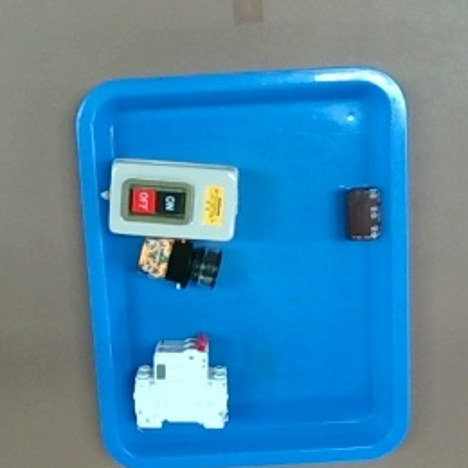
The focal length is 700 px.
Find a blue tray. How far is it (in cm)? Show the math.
Location: (303, 315)
Endpoints: (238, 75), (258, 465)
Apparent size = sqrt((258 - 238)**2 + (465 - 75)**2) = 391 px
True size ~ 33.1 cm
Depth = focal length * true size / apparent size = 700 * 33.1 / 391 = 59.3 cm
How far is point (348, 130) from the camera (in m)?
0.584
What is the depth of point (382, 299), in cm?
59.8
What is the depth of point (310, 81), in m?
0.556
